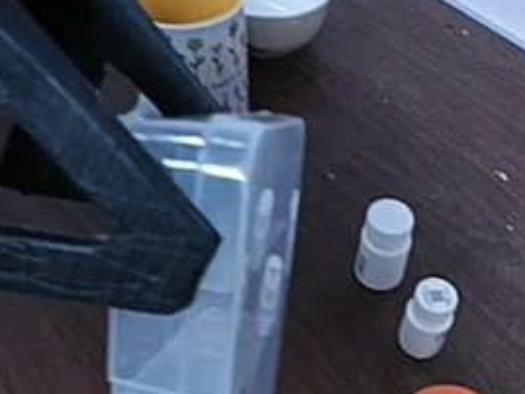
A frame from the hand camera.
In which direction, leftward or rightward from the camera, would a sideways sweep of the cream mug bring it into contact with the labelled bottle at pixel (x=382, y=251)?
Options: leftward | rightward
Answer:
rightward
To close the gap between the labelled bottle at pixel (x=382, y=251) and the cream mug by moving only the labelled bottle at pixel (x=382, y=251), which way should the arm slide it in the image, left or right?
Options: right | left
Answer:
left
